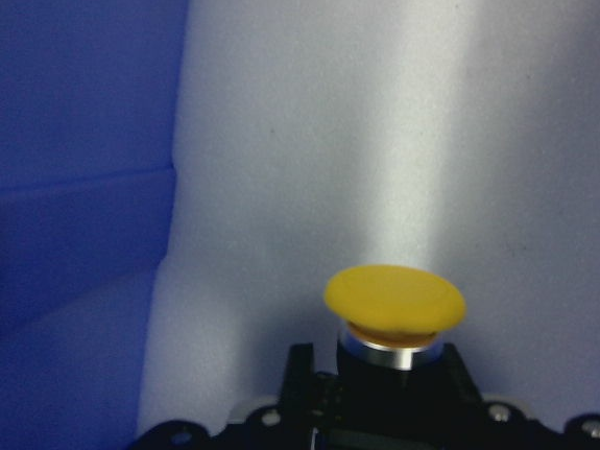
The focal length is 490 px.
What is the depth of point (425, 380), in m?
0.14
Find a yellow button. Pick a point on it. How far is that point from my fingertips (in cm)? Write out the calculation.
Where the fingertips would meet: at (371, 374), depth: about 16.0 cm
Yellow button: at (392, 303), depth: about 14.3 cm
Ahead = object depth - fingertip depth = 14.3 - 16.0 = -1.7 cm
Right of the fingertips: about 0.5 cm
Down from the fingertips: about -2.7 cm
Distance = sqrt(ahead^2 + right^2 + down^2) = sqrt((-1.7)^2 + 0.5^2 + (-2.7)^2) = 3.2 cm
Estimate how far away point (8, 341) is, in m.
0.10
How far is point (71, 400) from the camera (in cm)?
13.4
